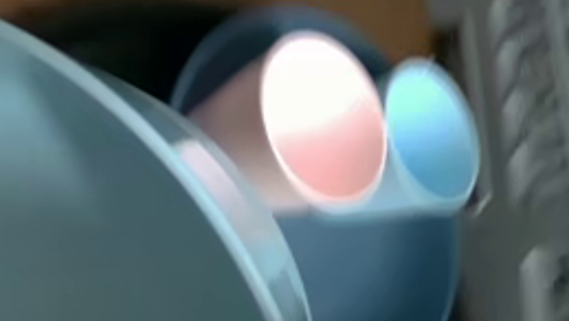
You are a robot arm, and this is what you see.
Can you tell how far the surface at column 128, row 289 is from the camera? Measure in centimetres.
roughly 13.1 centimetres
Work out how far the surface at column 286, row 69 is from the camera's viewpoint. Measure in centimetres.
roughly 30.9 centimetres
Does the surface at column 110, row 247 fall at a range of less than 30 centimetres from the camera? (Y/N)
Y
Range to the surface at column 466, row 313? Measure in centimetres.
roughly 47.3 centimetres
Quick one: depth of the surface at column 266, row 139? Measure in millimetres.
roughly 287 millimetres
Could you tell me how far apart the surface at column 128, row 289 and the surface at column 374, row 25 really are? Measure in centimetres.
roughly 40.8 centimetres
